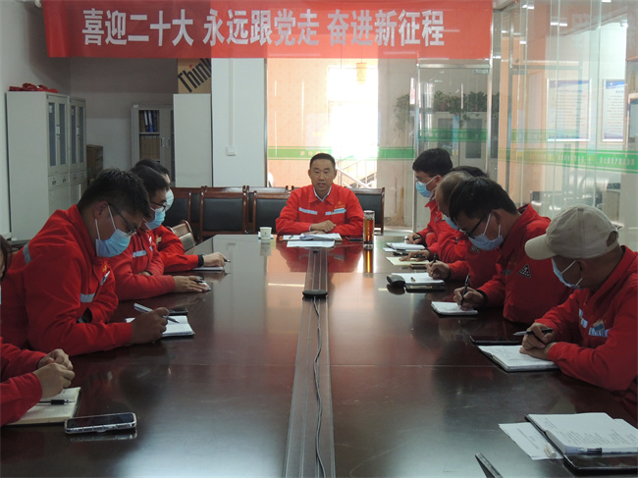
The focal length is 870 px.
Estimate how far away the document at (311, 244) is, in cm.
540.1
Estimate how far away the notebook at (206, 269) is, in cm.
449.5
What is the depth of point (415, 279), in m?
4.034
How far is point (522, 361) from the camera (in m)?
2.603
